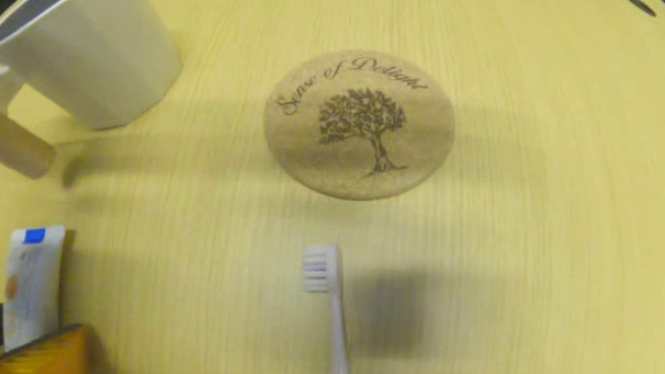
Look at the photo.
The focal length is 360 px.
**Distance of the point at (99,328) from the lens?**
I'd estimate 12.1 centimeters.

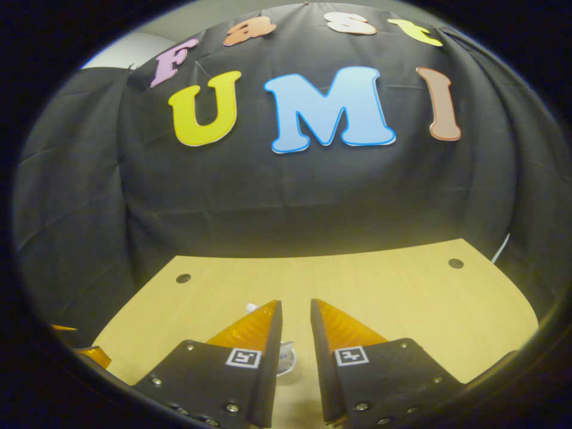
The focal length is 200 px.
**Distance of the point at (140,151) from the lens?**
I'd estimate 63.4 centimeters.

